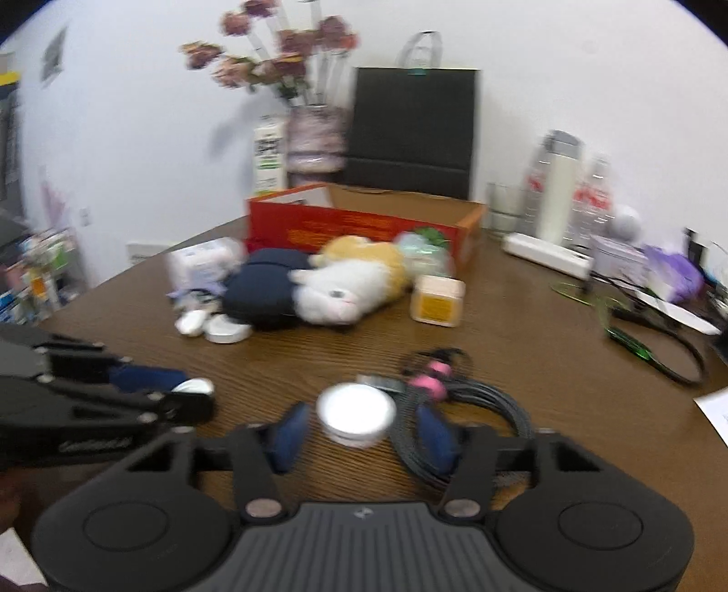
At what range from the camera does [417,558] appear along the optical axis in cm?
4.4

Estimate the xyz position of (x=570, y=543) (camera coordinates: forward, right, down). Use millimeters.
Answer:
(41, 35, 36)

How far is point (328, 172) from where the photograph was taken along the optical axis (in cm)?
64.7

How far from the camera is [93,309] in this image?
1.040 feet

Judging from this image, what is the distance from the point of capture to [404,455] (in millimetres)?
166

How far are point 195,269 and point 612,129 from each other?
0.816m

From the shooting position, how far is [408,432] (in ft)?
0.590

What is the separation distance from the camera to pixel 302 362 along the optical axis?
0.838ft

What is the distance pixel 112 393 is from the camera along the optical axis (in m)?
0.117

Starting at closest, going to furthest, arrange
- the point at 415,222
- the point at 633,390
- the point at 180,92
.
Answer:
the point at 633,390, the point at 415,222, the point at 180,92

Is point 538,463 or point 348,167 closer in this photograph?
point 538,463

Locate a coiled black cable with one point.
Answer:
(472, 405)

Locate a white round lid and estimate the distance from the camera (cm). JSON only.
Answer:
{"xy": [356, 410], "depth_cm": 19.2}

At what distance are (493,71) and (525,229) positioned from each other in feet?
1.174

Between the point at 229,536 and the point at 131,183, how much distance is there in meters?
1.380

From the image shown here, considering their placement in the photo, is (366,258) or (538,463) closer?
(538,463)

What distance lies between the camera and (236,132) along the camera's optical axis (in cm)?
76.8

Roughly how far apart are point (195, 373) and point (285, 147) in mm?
607

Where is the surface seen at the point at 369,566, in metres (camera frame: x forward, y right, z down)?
(0.042, 0.001, 0.036)
